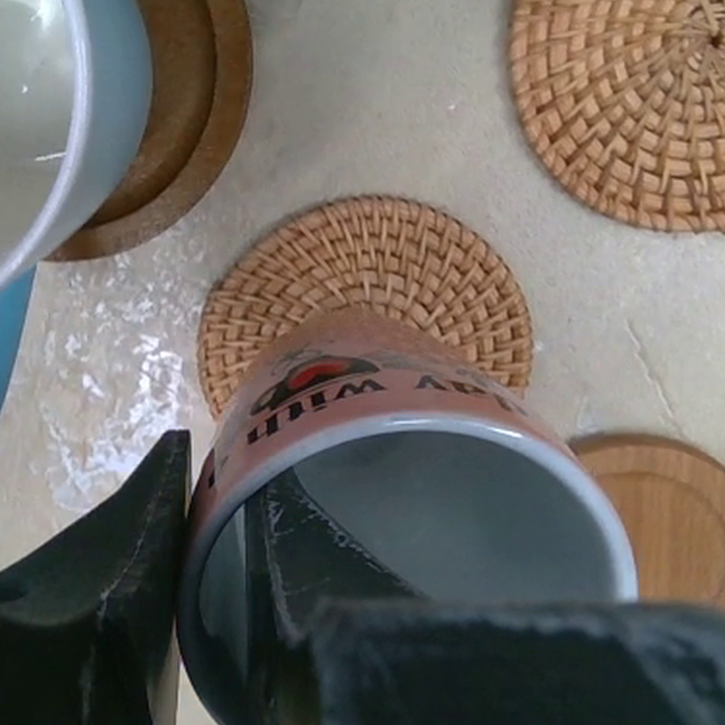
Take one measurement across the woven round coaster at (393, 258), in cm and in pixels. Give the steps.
True size ≈ 9.2 cm
Edges: (204, 313), (518, 287)
Apparent size = √((518 - 204)² + (313 - 287)²) = 315 px
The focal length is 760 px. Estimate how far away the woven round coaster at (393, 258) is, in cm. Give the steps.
Depth = focal length × true size / apparent size = 760 × 9.2 / 315 = 22.2 cm
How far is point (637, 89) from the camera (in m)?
0.201
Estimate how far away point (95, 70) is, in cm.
10.7
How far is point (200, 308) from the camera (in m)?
0.230
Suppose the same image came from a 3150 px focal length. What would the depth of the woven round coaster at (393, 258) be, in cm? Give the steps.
Depth = focal length × true size / apparent size = 3150 × 9.2 / 315 = 92.0 cm
